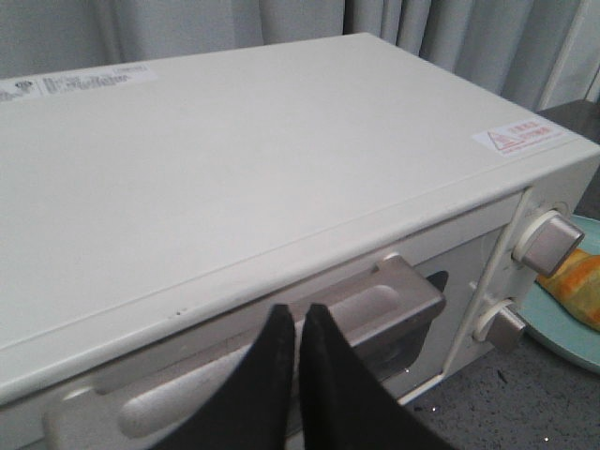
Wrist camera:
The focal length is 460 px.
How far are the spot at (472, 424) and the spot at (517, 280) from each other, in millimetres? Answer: about 117 mm
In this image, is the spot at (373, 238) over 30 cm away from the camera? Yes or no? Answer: no
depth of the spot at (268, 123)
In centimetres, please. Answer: about 23.2 cm
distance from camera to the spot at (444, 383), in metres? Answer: about 0.353 m
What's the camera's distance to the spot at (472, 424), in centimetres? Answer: about 33.0 cm
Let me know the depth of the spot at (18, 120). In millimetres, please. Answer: about 218 mm
